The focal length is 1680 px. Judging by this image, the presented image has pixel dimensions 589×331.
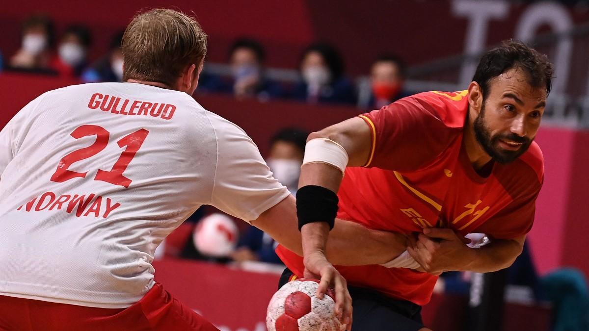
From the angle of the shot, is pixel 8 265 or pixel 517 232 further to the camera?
pixel 517 232

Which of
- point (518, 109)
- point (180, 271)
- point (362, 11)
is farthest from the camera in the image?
point (362, 11)

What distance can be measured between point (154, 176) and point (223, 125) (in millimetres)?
387

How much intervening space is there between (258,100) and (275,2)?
8.80 m

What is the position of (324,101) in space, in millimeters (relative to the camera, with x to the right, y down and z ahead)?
(315, -676, 17750)

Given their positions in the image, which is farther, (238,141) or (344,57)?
(344,57)

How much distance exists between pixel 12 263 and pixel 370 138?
1561mm

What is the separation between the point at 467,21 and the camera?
80.4 feet

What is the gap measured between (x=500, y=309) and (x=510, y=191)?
5.70m

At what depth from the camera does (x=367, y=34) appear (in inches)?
989

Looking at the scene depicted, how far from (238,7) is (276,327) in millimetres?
19620

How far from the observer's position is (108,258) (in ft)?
18.5

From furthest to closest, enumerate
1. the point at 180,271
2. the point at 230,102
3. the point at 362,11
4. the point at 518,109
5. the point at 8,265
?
the point at 362,11
the point at 230,102
the point at 180,271
the point at 518,109
the point at 8,265

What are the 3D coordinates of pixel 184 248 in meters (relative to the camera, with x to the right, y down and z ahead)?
(-0.92, 0.70, 14.09)

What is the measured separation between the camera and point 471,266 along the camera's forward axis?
295 inches

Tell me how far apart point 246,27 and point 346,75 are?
177cm

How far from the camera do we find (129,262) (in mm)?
5711

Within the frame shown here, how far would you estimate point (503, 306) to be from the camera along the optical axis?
42.7 ft

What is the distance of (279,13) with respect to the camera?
82.5ft

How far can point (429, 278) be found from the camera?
26.2 feet

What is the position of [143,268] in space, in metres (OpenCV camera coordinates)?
(-0.53, 0.36, 5.84)

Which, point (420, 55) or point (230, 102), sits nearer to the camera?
point (230, 102)

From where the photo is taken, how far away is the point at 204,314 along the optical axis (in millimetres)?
12578
